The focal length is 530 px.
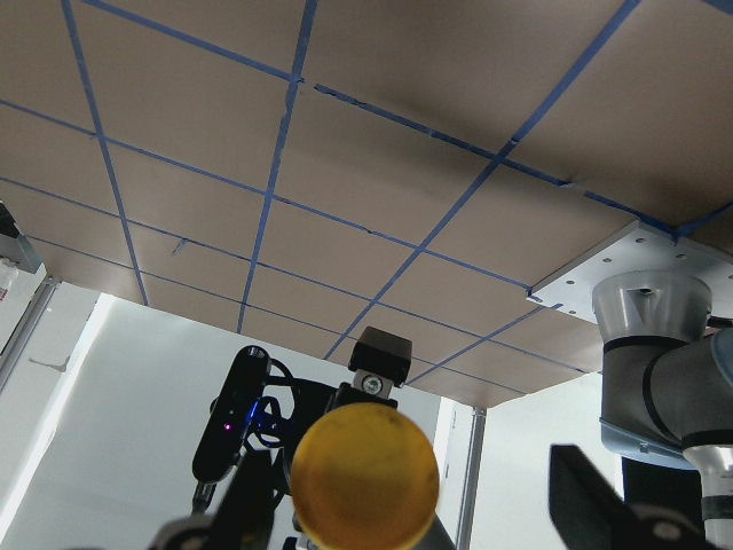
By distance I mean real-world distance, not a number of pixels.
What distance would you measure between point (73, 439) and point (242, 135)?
5.223 feet

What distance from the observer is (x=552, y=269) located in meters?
0.783

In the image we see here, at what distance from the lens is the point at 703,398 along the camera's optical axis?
54.4 centimetres

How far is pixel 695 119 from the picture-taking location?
1.621 feet

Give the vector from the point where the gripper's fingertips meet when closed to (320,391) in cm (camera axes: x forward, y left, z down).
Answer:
(16.3, 4.1, 1.3)

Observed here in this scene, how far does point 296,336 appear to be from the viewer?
4.328 feet

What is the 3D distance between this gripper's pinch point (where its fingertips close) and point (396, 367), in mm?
99

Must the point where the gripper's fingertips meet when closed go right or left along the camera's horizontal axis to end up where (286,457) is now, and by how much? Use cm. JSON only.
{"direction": "left", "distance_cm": 5.7}

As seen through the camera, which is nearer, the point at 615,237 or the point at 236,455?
the point at 236,455

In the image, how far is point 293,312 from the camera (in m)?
1.173

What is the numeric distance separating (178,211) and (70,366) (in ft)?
4.177

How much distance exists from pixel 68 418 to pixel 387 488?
2009 millimetres

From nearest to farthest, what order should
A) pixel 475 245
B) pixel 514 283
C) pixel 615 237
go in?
pixel 615 237 → pixel 475 245 → pixel 514 283

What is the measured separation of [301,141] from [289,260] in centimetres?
33.9

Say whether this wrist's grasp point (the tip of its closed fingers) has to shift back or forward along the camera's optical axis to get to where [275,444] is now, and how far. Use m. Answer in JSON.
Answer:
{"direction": "forward", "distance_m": 0.154}

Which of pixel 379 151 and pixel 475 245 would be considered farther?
pixel 475 245

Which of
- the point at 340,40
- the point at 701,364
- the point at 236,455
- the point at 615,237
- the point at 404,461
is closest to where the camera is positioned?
the point at 404,461

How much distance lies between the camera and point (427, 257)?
2.729 feet

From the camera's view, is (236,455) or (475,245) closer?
(236,455)

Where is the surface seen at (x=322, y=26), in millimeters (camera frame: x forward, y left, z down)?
(495, 43, -231)

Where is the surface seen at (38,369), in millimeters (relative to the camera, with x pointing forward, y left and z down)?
(1810, 1127, 322)

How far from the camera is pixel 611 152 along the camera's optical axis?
21.85 inches

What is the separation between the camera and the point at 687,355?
58.4 centimetres

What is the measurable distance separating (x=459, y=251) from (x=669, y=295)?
0.926 ft

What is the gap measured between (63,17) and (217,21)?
17.6cm

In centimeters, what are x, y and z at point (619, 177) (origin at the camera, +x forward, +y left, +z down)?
(58.3, -27.4, -10.7)

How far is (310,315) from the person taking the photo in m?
1.165
